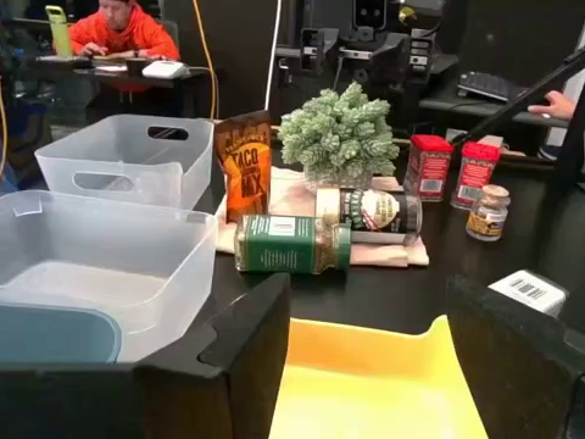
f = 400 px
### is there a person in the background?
Yes, at the top left.

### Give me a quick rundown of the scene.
A black table holds seasoning containers, a taco mix packet and a leafy plant, with translucent plastic bins on the left. A yellow-orange tray or scoop sits between the dark gripper jaws in the foreground. Behind the table, someone in an orange top sits at a desk, and another person's hand shows at the right edge.

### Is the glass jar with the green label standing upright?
No, it's lying on its side.

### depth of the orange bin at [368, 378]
0.264 metres

